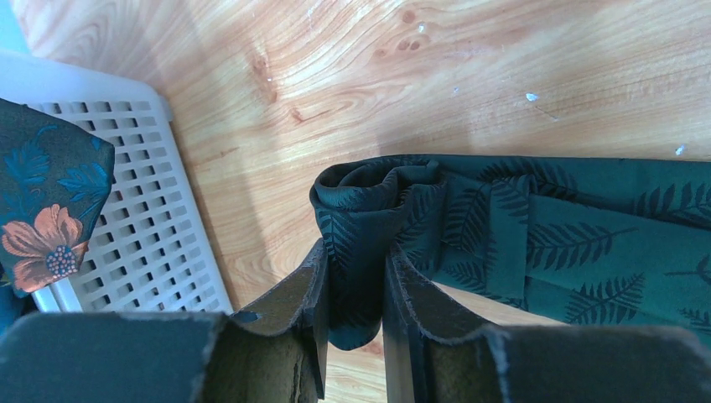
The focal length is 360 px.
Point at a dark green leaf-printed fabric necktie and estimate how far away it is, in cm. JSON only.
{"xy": [58, 159], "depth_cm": 14.6}
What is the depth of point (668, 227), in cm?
11.2
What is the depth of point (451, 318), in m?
0.074
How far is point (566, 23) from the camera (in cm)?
11.8
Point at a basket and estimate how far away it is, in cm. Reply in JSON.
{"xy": [149, 270], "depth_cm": 22.4}
